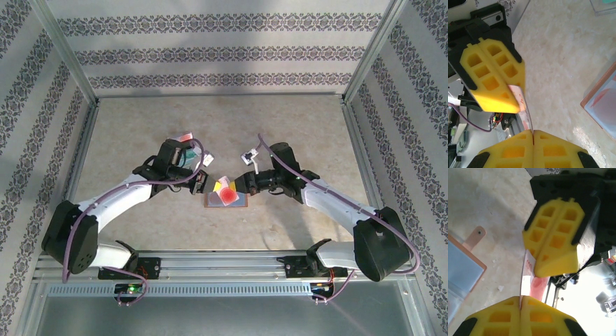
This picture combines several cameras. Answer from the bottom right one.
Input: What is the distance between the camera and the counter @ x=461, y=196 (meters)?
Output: 0.279 meters.
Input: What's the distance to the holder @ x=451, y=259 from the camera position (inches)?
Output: 8.4 inches.
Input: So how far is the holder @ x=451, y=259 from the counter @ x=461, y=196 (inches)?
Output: 5.8 inches.
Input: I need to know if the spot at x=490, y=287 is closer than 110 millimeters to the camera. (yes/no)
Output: No.
